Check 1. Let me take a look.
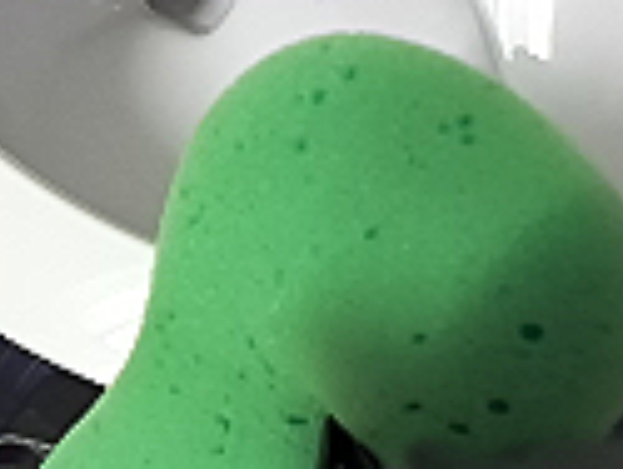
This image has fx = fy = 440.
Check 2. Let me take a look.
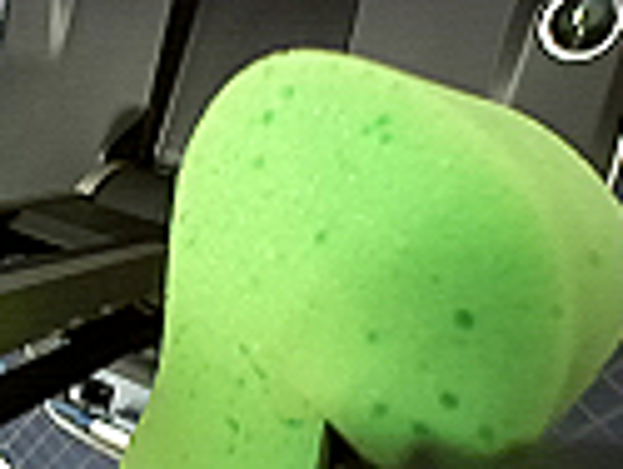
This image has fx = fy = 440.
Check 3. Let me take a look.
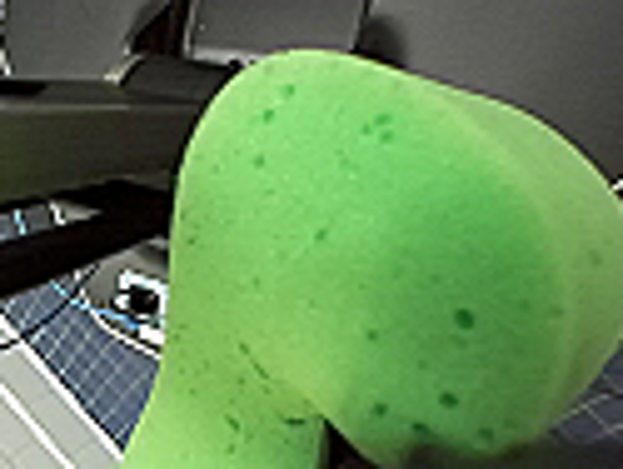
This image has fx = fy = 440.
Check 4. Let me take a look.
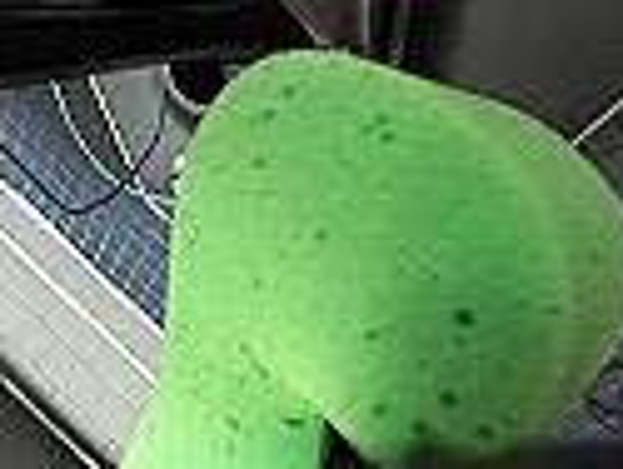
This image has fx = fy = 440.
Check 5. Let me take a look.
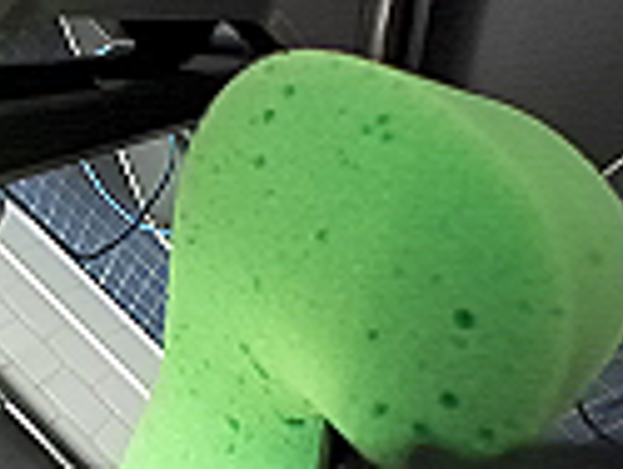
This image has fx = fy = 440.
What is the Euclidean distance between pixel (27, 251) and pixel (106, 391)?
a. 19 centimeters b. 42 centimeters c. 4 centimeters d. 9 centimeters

b

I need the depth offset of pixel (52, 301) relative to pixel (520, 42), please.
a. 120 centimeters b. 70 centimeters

b

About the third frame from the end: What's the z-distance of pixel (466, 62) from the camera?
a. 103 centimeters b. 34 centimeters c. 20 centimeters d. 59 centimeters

b

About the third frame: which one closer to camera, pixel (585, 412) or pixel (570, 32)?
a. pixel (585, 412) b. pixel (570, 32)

b

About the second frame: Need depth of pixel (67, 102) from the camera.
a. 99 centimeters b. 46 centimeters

b

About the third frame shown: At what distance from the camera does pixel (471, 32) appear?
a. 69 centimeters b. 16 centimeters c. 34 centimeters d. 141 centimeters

c

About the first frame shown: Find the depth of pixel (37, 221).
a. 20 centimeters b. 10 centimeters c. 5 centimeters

a

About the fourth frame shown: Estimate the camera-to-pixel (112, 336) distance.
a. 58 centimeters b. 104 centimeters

b

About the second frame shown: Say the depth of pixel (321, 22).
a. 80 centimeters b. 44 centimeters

b

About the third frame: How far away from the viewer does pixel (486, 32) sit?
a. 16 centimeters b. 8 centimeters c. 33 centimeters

c

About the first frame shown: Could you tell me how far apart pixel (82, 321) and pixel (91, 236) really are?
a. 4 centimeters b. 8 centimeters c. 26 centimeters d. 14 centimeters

a

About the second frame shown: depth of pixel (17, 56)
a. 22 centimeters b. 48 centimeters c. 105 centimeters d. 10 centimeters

b

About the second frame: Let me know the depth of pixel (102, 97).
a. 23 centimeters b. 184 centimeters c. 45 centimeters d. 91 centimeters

c

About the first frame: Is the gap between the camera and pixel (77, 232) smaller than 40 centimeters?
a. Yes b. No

a

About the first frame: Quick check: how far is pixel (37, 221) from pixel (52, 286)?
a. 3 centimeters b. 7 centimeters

a

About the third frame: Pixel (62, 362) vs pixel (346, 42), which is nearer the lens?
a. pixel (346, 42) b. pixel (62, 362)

a

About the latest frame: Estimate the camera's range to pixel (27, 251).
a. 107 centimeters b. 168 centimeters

a

